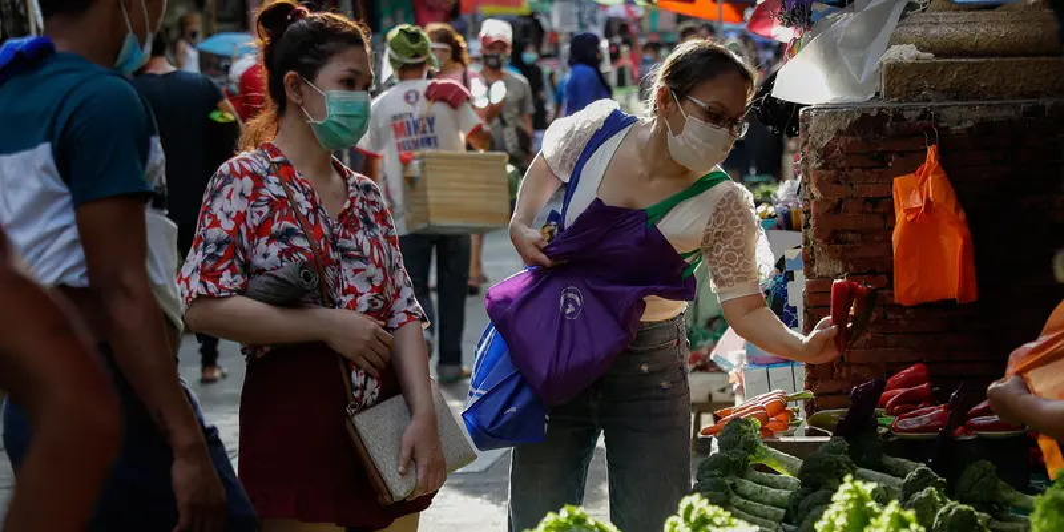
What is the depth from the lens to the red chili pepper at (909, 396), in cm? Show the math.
Edge pixels: (884, 408), (932, 392)
Real size across the line of sight ≈ 16.9 cm
Size in pixels = √((932 − 884)² + (408 − 392)²) = 51 px
Focal length ≈ 2720 px
Depth = focal length × real size ÷ size in pixels = 2720 × 16.9 ÷ 51 = 901.3 cm
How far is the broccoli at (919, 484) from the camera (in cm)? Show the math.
Edge pixels: (900, 493), (945, 479)
Real size across the line of sight ≈ 11.7 cm
Size in pixels = √((945 − 900)² + (493 − 479)²) = 47 px
Depth = focal length × real size ÷ size in pixels = 2720 × 11.7 ÷ 47 = 677.1 cm
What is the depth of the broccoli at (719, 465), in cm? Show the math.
Edge pixels: (697, 467), (748, 461)
Real size across the line of sight ≈ 14.0 cm
Size in pixels = √((748 − 697)² + (467 − 461)²) = 51 px
Depth = focal length × real size ÷ size in pixels = 2720 × 14.0 ÷ 51 = 746.7 cm
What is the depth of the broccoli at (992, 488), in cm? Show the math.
Edge pixels: (961, 474), (1030, 508)
Real size across the line of sight ≈ 19.7 cm
Size in pixels = √((1030 − 961)² + (508 − 474)²) = 77 px
Depth = focal length × real size ÷ size in pixels = 2720 × 19.7 ÷ 77 = 695.9 cm
